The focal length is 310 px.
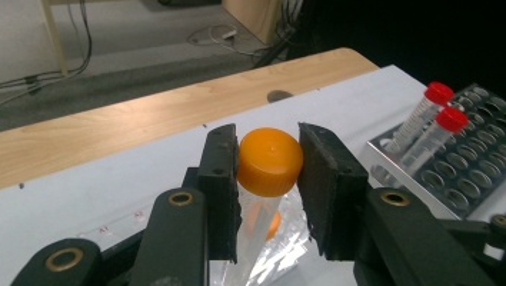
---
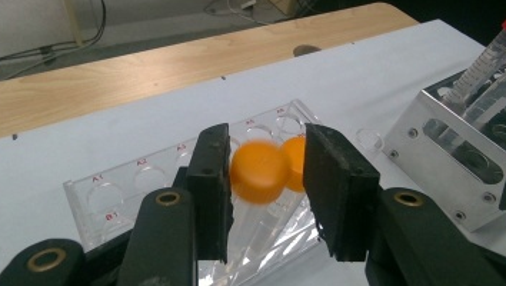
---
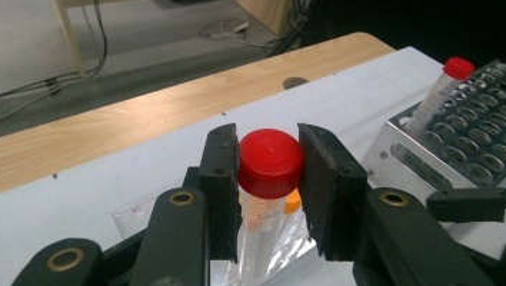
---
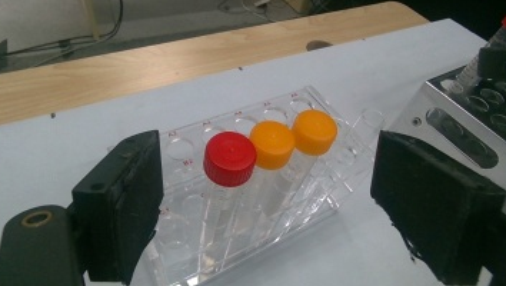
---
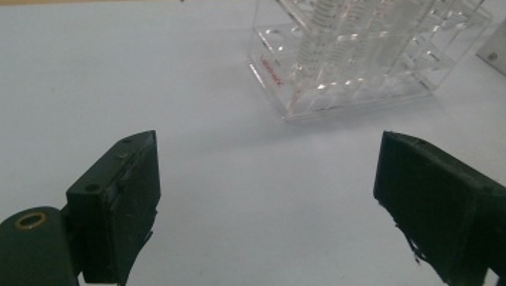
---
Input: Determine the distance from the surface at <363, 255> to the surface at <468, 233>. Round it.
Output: approx. 12 cm
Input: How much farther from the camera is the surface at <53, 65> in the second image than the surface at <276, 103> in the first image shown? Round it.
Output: 87 cm
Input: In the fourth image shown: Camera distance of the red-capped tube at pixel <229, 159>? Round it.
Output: approx. 12 cm
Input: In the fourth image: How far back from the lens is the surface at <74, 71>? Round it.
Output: approx. 35 cm
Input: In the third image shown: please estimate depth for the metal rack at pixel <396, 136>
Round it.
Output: approx. 31 cm
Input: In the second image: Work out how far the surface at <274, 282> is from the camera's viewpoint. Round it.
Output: approx. 21 cm
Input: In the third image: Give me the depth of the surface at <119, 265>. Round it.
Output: approx. 6 cm
